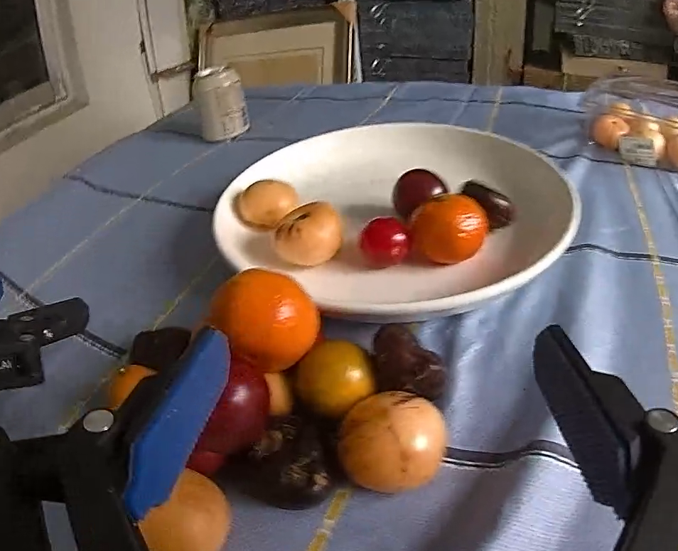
Need depth of the spot at pixel x=452, y=40 from the camera.
[A] 1209 mm
[B] 776 mm
[C] 498 mm
Answer: A
Depth estimate for the spot at pixel x=84, y=84, please.
[A] 1188 mm
[B] 2061 mm
[C] 685 mm
[D] 3574 mm
Answer: A
Depth estimate for the spot at pixel x=596, y=28, please.
[A] 232 mm
[B] 473 mm
[C] 1964 mm
[D] 964 mm
Answer: D
Check whether the distance from the camera to the tan fruit at x=392, y=440 exceeds 90 mm.
[A] Yes
[B] No
Answer: A
In this image, is the big orange at x=264, y=319 over 70 mm away from the camera?
[A] Yes
[B] No
Answer: A
Can you tell how much farther the camera is from the white plate at x=536, y=260 than from the spot at pixel x=184, y=389?
[A] 138 mm
[B] 310 mm
[C] 207 mm
[D] 92 mm
Answer: A
Tell me the distance between the tan fruit at x=392, y=440 and the white plate at x=536, y=260.
[A] 71 mm
[B] 137 mm
Answer: B
is the spot at pixel x=59, y=266 closer than 200 mm to the camera
[A] No
[B] Yes
Answer: A
